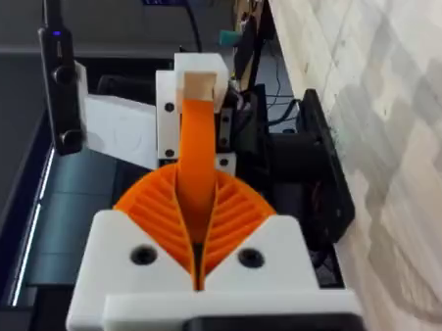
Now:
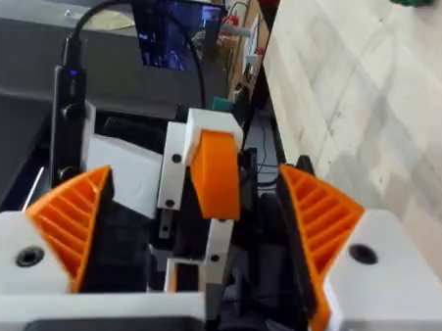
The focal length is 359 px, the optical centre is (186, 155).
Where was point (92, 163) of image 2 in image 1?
[91, 123]
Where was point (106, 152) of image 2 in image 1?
[102, 110]
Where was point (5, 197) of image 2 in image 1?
[29, 155]
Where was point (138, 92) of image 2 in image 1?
[143, 34]
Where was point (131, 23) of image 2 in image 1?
out of view
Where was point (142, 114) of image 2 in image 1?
[150, 56]
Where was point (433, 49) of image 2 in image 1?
out of view
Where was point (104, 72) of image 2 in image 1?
[105, 17]
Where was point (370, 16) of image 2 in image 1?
out of view
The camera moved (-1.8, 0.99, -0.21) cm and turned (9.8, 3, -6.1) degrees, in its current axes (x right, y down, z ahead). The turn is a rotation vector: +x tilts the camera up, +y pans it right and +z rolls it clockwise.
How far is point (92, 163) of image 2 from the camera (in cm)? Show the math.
Same point in image 1: (91, 123)
Lens distortion: small
Without the rotation = (91, 123) rotated by (-9.8, -3, 6.1) degrees = (72, 173)
Parallax in x = 72 - 92 = -20 px
Pixels from centre = 72 - 186 = -114 px
Depth = (focal length * move right - pixels from centre * move ahead) / parallax = (359 * (-1.8) - (-114) * (-0.21)) / (-20) = (-646.2 - 23.94) / (-20) = -670.14 / (-20) = 33.5 cm
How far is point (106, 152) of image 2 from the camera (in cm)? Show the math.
Same point in image 1: (102, 110)
Lens distortion: small
Without the rotation = (102, 110) rotated by (-9.8, -3, 6.1) degrees = (85, 162)
Parallax in x = 85 - 106 = -21 px
Pixels from centre = 85 - 186 = -101 px
Depth = (focal length * move right - pixels from centre * move ahead) / parallax = (359 * (-1.8) - (-101) * (-0.21)) / (-21) = (-646.2 - 21.21) / (-21) = -667.41 / (-21) = 31.8 cm
